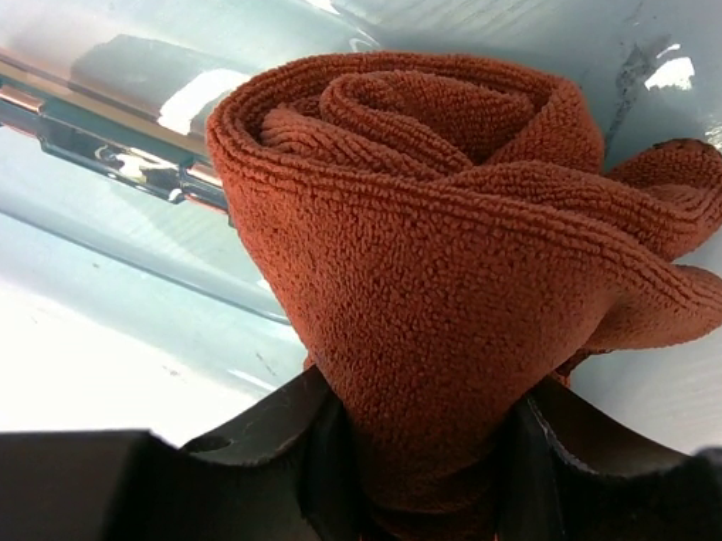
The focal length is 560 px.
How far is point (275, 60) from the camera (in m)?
0.139
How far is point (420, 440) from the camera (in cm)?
9.8
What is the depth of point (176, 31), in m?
0.141
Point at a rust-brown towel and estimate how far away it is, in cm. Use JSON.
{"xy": [446, 247], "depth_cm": 8.8}
